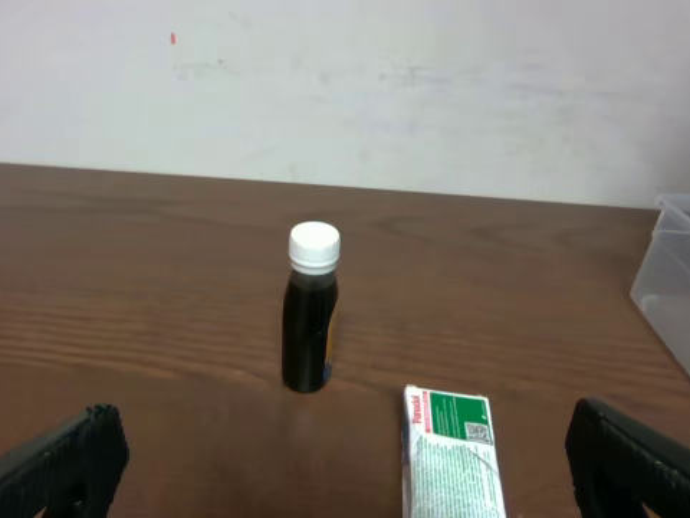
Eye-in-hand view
<question>Can you tell how far the point at (227, 146) is from the camera? (Unit: cm) Number only.</question>
<answer>59.9</answer>
<question>Let me know the depth of the point at (134, 462). (Unit: cm) Number only.</question>
<answer>26.4</answer>
<question>How far from the point at (163, 315) is the point at (227, 146)? (Unit: cm) Number only.</question>
<answer>29.3</answer>
